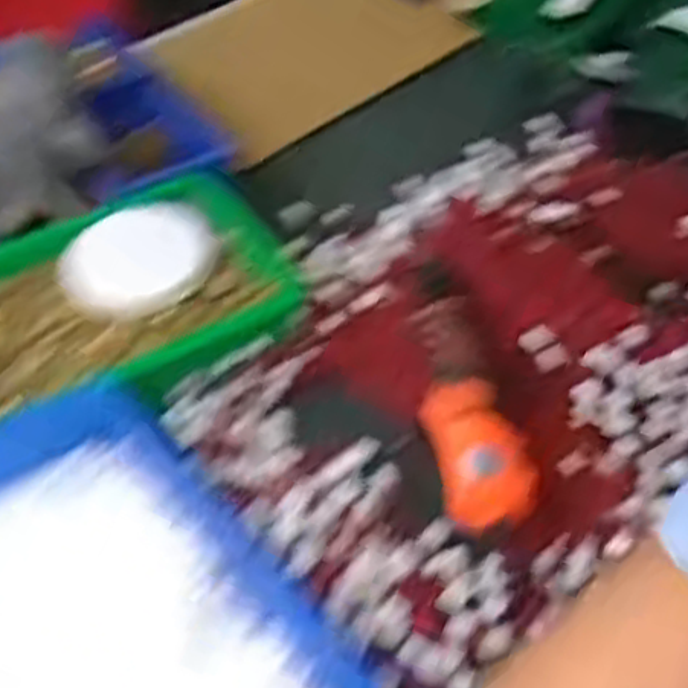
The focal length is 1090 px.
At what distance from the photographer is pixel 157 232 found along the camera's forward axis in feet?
3.457

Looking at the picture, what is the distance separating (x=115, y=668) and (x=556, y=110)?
2.041ft

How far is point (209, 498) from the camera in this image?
2.179ft

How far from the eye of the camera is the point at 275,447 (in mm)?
754

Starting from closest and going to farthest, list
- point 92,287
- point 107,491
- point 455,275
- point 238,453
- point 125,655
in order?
point 125,655, point 107,491, point 238,453, point 455,275, point 92,287

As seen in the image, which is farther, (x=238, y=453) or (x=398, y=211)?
(x=398, y=211)

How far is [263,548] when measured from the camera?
62.7cm

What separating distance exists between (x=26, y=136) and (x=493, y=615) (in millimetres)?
523

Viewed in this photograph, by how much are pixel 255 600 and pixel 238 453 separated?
5.87 inches

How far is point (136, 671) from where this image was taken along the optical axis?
1.877 feet

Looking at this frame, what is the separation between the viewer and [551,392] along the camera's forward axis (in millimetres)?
746

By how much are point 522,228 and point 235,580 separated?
396 mm

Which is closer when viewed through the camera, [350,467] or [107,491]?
[107,491]

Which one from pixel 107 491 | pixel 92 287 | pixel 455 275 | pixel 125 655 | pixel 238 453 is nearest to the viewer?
pixel 125 655

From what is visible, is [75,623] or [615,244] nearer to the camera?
[75,623]

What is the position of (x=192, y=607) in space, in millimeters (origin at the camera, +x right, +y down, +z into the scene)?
(-80, 141, 591)

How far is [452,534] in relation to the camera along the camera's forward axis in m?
0.690

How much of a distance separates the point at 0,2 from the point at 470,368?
4.268 feet

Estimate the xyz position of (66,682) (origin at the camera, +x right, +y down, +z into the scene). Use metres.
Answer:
(-0.140, 0.173, 0.570)

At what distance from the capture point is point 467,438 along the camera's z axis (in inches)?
26.92

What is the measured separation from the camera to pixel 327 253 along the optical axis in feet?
2.792

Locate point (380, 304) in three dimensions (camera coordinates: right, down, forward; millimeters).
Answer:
(29, -29, 827)

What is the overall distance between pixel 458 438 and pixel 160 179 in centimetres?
31.8
